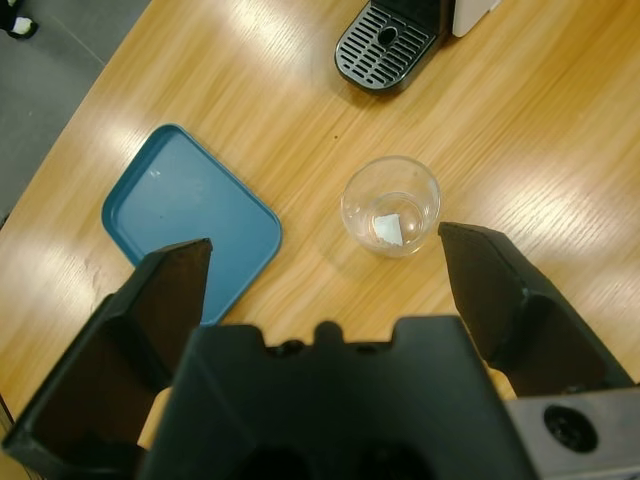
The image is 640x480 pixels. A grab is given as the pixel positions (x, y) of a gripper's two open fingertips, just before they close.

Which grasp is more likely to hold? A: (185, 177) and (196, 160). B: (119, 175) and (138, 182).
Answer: B

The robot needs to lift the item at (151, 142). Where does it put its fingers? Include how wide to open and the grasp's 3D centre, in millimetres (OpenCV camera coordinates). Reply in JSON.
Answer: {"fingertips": [[219, 179], [233, 161]], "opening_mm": 27, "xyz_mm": [-120, -107, 357]}

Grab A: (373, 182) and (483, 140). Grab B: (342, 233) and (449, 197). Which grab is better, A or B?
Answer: B

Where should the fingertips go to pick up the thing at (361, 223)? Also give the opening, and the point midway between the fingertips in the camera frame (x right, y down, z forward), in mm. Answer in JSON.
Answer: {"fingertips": [[336, 216], [433, 169]], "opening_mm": 86, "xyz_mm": [47, -54, 247]}

